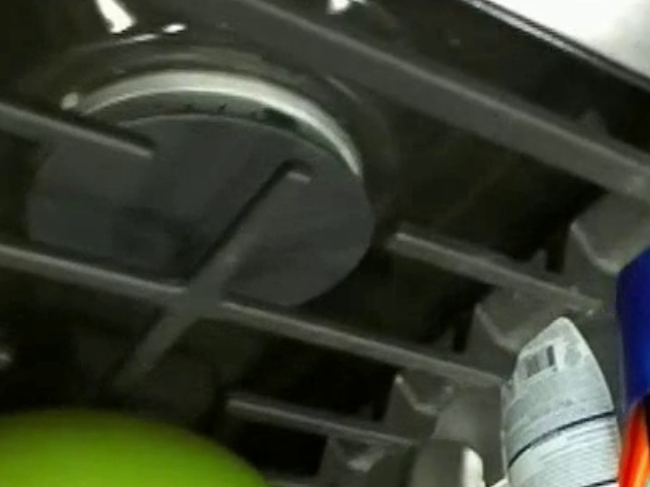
Operator: What's the z-distance of the spot at pixel (x=55, y=391) from the camera? Answer in mm. Just the number.
Robot: 444
Operator: The white bottle at (x=559, y=423) is less than 1000 millimetres from camera, true?
Robot: yes
Operator: Which has the larger distance to the camera, the spot at pixel (x=565, y=10) or the spot at pixel (x=197, y=174)?
Robot: spot at pixel (x=197, y=174)
Operator: What's the camera depth reading for the spot at pixel (x=171, y=208)? Answer in mm. Just the number.
Robot: 384
Operator: Depth reading at the spot at pixel (x=171, y=433)? Answer in mm. Just the number.
Robot: 423
